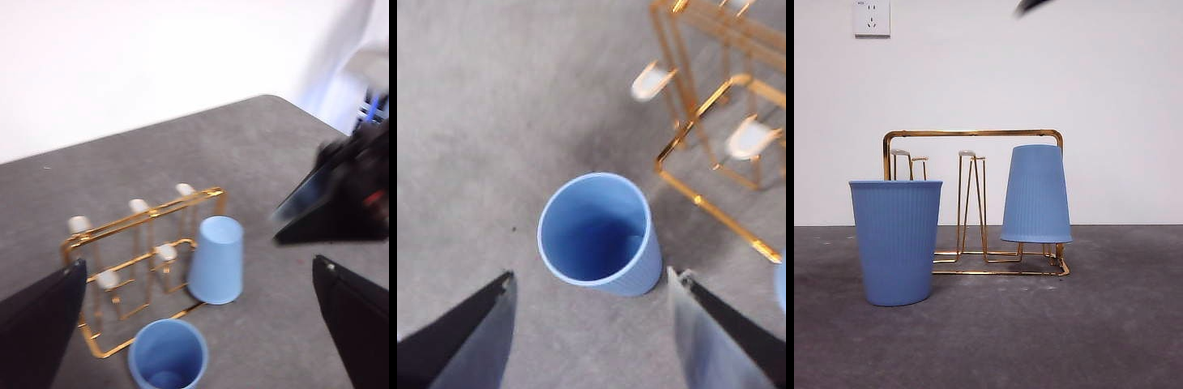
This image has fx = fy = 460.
[INFO] depth of the upright cup at (600,234): 41 cm
[INFO] required lateral move for the rack at (751,89): Right
[INFO] the rack at (751,89) approach-axis distance ahead of gripper: 35 cm
